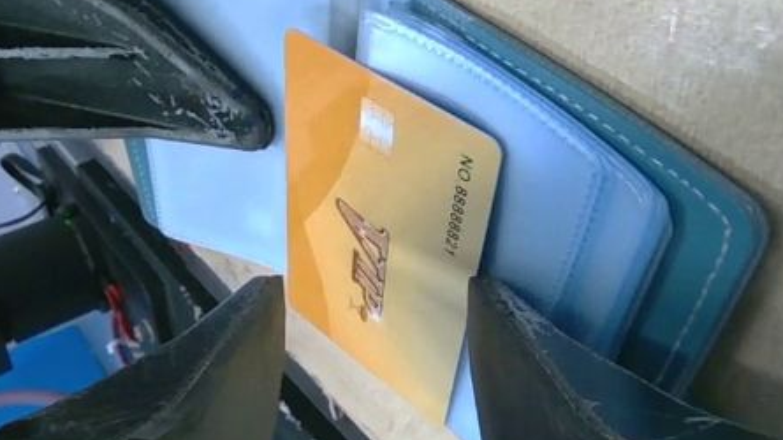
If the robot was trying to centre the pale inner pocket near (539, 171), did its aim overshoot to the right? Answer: no
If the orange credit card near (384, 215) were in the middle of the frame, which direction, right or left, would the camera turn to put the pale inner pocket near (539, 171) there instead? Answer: right
